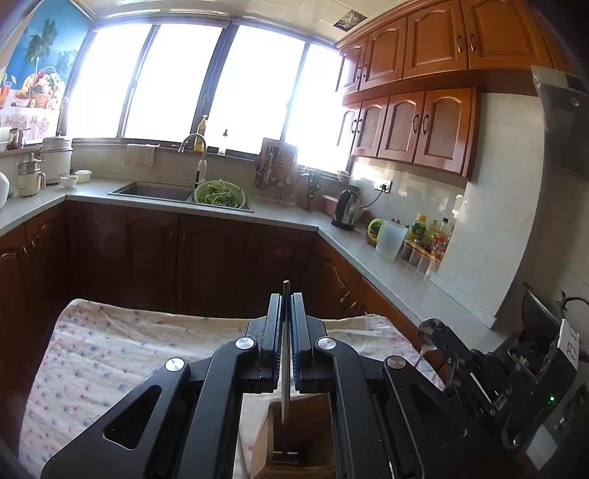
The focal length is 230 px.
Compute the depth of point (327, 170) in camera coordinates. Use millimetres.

Roughly 1867 millimetres.

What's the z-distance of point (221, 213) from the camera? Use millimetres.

Maybe 1054 millimetres.

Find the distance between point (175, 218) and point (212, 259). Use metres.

About 0.280 metres.

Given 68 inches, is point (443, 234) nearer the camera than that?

Yes

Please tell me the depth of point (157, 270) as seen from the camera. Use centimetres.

The depth is 106.8 centimetres.

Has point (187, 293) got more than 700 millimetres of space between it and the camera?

Yes

